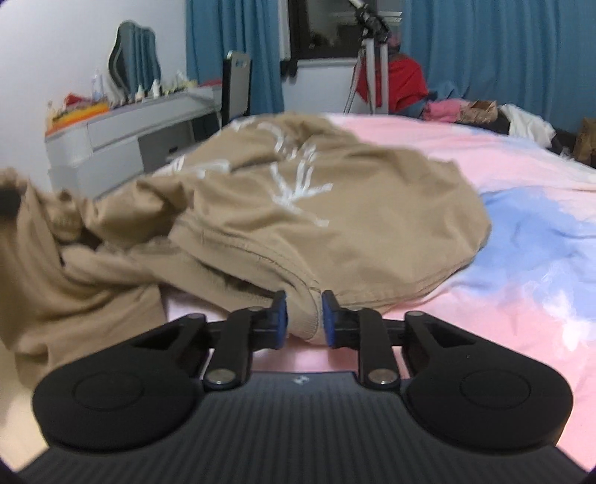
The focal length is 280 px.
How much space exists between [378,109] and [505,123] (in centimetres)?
63.3

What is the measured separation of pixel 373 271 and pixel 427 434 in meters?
0.118

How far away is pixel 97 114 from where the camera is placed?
0.864 metres

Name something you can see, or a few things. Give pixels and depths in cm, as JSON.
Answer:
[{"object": "sheet", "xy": [522, 261], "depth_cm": 20.3}]

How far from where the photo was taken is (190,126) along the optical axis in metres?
1.857

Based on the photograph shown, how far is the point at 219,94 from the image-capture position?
1553 millimetres

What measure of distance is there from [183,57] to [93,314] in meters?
2.140

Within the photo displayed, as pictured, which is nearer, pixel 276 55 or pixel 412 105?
pixel 412 105

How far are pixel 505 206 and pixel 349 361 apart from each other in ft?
0.994

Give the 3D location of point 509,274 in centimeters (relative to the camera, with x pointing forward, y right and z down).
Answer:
(19.1, 18.1, 3.7)

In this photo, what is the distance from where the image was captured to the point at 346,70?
148.8 cm

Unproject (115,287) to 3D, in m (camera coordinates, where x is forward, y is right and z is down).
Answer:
(0.157, -0.129, 0.039)

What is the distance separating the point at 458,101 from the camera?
120.7cm

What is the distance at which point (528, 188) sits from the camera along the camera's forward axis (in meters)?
0.321

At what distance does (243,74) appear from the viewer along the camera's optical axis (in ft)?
4.283

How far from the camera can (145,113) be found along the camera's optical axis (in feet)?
3.553

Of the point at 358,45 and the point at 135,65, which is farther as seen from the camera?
the point at 358,45

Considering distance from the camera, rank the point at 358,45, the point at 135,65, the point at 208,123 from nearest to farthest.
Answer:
1. the point at 135,65
2. the point at 358,45
3. the point at 208,123
